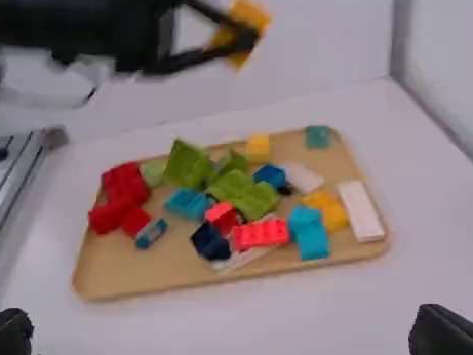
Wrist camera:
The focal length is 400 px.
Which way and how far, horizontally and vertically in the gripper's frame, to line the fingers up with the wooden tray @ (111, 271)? 13.8 cm to the left / 24.6 cm down
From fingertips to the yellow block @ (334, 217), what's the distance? 40.6 cm
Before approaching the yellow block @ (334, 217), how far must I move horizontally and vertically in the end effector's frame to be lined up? 13.3 cm to the right / 17.4 cm down
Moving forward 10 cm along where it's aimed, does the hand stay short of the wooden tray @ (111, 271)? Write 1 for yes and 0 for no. 1
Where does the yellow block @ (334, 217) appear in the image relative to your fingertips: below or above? above
